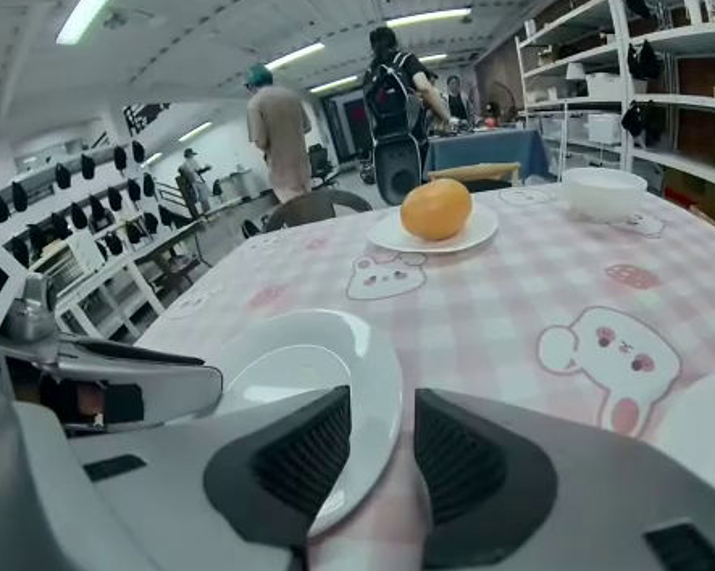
Work out how far the point at (291,365) is from the camera's viewpoint. -> Around 6.4 inches
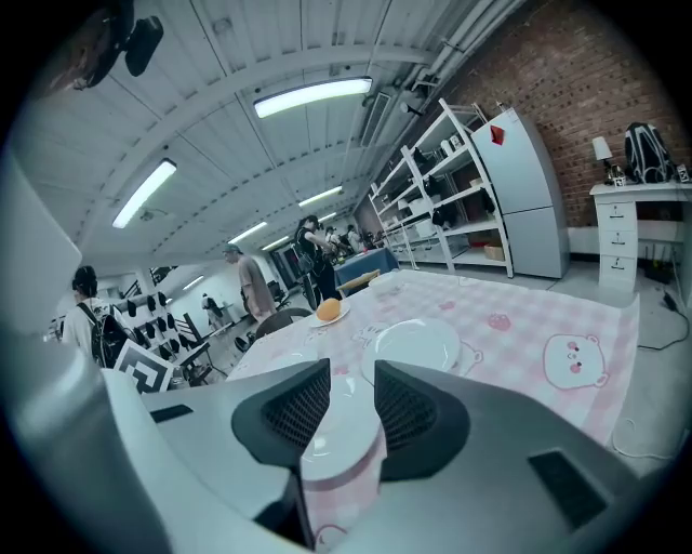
Work out how far the point at (297,184) is from the camera's viewpoint. -> Around 138.9 inches
